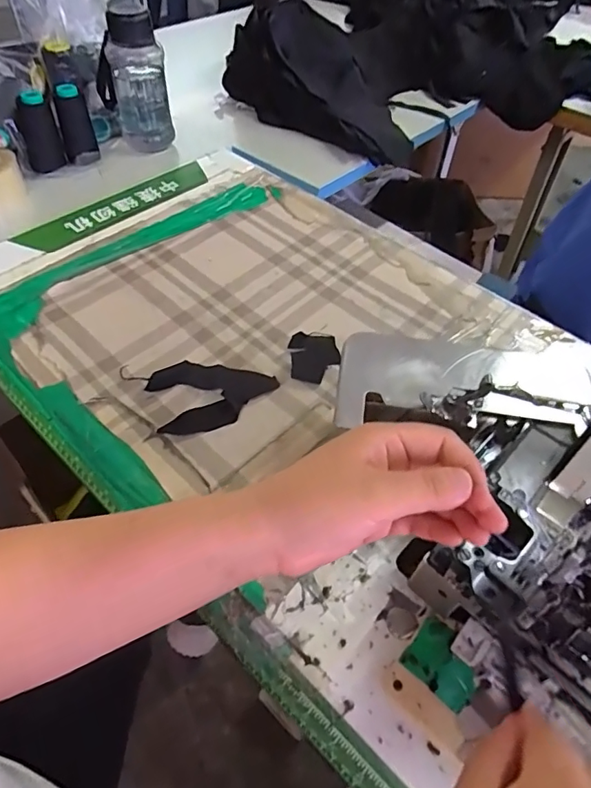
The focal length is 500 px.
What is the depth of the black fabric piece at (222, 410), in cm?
51.9
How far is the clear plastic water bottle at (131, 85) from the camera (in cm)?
79.7
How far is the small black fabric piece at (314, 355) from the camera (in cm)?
55.4
